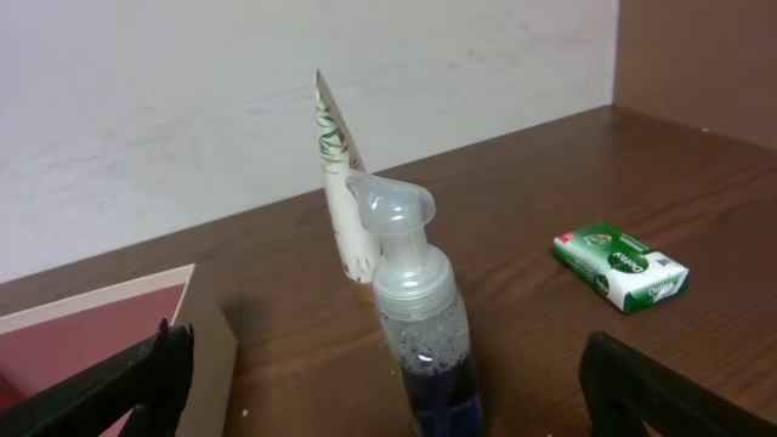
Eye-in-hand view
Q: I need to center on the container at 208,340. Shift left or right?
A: Hmm, left.
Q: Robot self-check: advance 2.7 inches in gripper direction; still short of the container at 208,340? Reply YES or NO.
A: YES
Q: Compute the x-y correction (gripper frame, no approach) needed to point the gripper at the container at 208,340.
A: You'd move 5.3 inches to the left and 5.4 inches down.
